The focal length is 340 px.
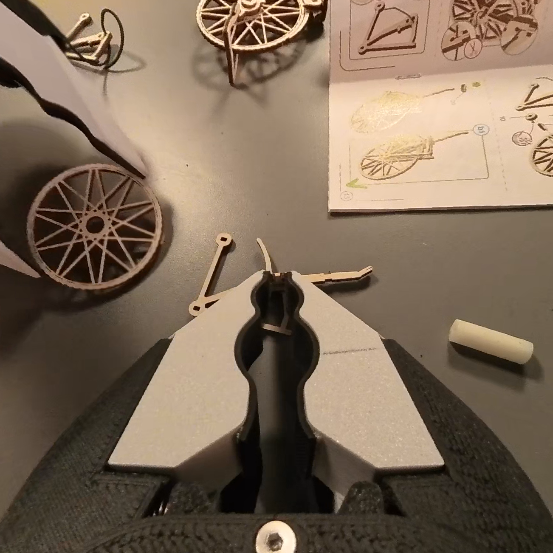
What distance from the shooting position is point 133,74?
0.241 m

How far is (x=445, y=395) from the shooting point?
0.251 feet

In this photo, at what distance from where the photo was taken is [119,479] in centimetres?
6.0

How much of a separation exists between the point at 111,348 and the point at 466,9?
0.809 feet

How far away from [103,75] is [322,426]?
0.896ft

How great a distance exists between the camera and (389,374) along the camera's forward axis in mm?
82

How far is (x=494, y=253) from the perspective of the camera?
153 mm

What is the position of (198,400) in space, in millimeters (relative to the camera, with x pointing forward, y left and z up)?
(76, 18, -29)

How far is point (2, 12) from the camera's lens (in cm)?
15.0

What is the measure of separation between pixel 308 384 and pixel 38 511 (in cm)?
5.6

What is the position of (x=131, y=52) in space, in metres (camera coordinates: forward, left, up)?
(0.251, 0.099, 0.152)

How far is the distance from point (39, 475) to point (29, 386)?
0.123 metres

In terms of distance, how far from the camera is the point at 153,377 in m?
0.082

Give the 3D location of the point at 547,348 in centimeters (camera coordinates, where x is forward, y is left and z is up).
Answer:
(13.3, -10.8, -3.0)

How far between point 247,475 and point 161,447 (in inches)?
3.11

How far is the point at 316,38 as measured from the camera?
22.9 centimetres

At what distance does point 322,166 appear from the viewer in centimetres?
18.7
